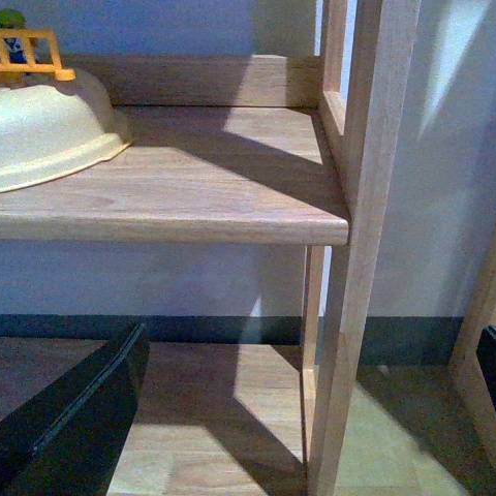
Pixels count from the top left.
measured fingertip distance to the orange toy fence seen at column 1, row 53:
12.6 inches.
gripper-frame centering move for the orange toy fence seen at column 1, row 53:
Left 7.9 inches / up 1.9 inches.
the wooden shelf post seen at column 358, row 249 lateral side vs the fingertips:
Right.
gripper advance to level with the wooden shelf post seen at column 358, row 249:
5.7 inches.
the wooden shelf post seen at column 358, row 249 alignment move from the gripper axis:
Right 1.7 inches / down 2.2 inches.
